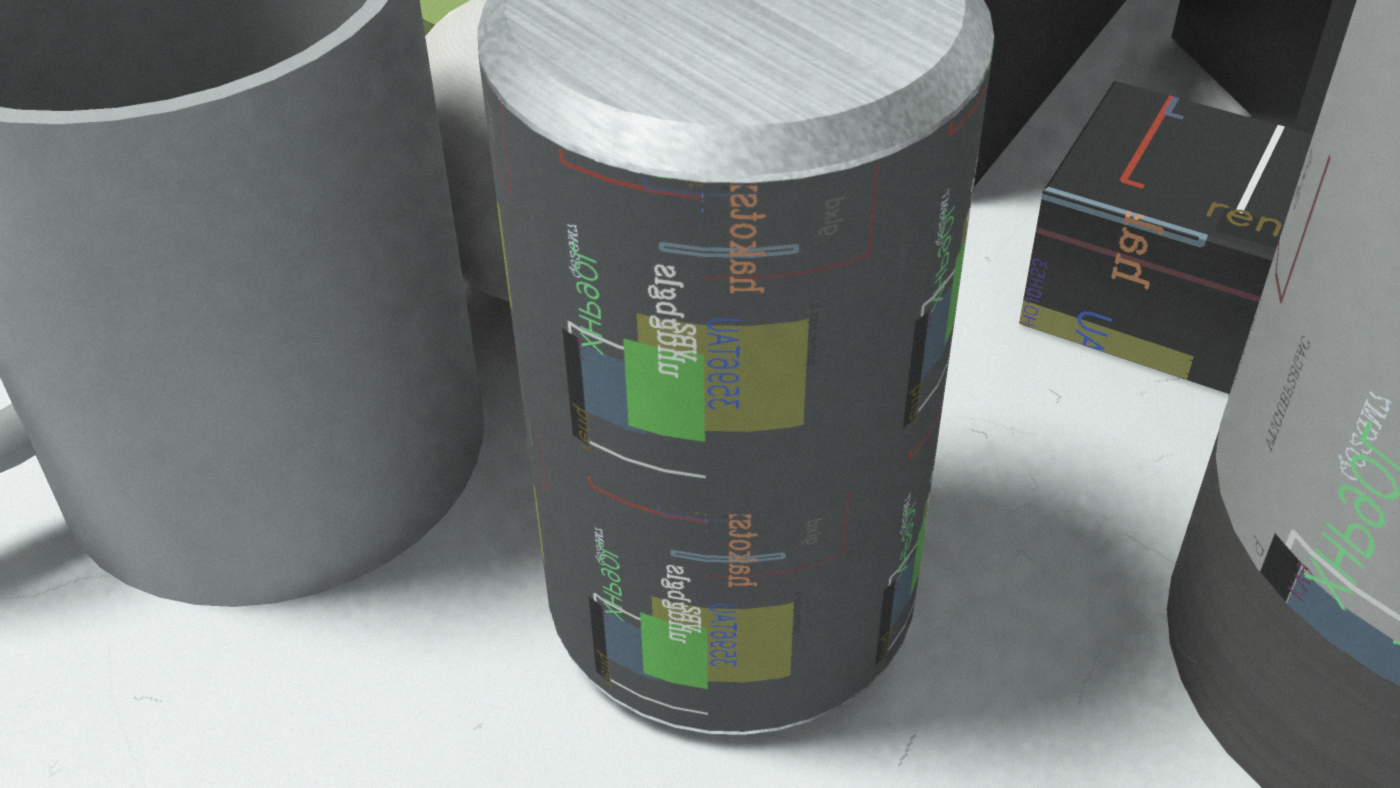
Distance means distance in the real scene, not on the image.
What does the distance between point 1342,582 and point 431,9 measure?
0.770 feet

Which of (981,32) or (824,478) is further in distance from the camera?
(824,478)

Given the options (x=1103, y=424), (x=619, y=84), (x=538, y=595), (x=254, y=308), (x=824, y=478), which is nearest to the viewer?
(x=619, y=84)

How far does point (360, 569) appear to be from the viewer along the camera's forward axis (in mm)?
285

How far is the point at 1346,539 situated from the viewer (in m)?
0.213

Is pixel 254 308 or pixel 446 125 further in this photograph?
pixel 446 125

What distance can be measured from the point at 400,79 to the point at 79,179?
50 mm

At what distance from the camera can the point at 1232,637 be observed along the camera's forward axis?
24.6 cm

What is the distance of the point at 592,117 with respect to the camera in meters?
0.180

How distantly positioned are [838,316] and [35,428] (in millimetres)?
148

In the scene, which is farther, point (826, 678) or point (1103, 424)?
point (1103, 424)

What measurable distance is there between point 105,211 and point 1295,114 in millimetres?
273

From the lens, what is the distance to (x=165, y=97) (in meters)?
0.295

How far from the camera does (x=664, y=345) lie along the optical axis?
0.196 m

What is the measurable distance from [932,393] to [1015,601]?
0.072 m

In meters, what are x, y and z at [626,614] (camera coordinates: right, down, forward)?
(-0.011, 0.034, 0.241)

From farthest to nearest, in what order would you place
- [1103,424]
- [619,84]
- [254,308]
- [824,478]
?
[1103,424]
[254,308]
[824,478]
[619,84]

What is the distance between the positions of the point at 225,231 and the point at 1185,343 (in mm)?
189

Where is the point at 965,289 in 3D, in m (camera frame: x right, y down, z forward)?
(0.058, -0.023, 0.341)

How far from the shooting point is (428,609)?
11.04 inches

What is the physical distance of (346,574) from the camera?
0.283 m

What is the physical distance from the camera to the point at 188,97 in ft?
0.694

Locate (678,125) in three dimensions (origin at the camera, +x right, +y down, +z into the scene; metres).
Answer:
(-0.002, -0.031, 0.177)
